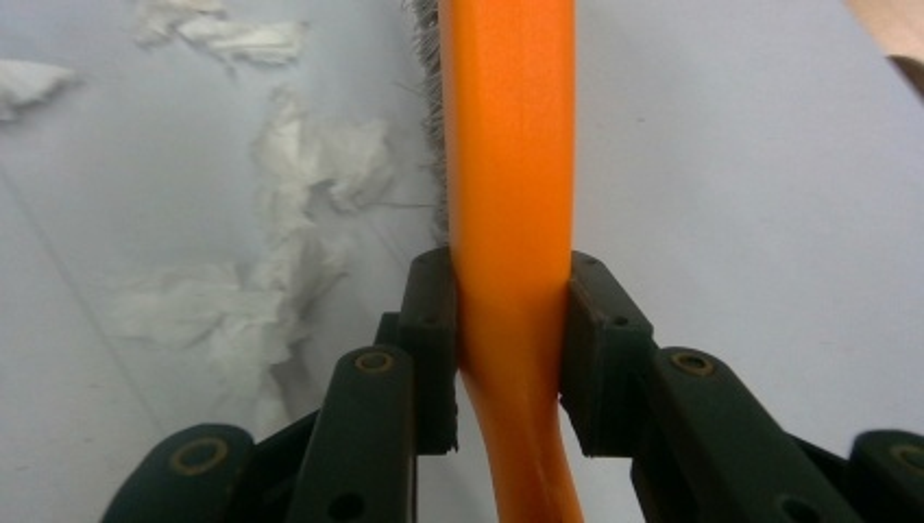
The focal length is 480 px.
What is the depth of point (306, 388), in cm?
15.6
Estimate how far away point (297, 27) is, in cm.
17.1
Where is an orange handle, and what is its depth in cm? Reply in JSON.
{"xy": [504, 38], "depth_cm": 7.9}
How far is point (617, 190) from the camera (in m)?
0.171
